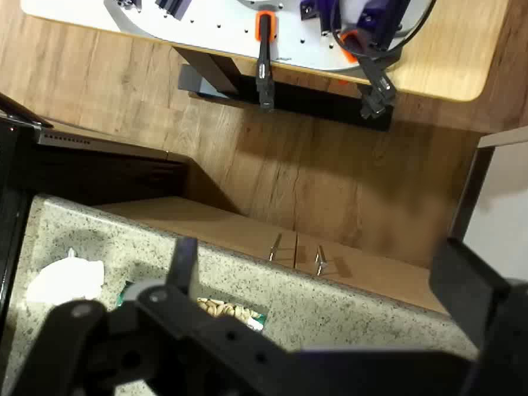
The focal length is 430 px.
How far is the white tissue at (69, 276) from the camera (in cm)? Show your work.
Real span ≈ 9.9 cm
Endpoints: (38, 273), (103, 281)
Apparent span = √((103 − 38)² + (281 − 273)²) = 65 px
Depth = focal length × real span / apparent span = 430 × 9.9 / 65 = 65.5 cm
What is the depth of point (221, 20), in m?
0.60
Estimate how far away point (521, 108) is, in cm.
123.8
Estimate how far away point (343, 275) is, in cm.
73.5
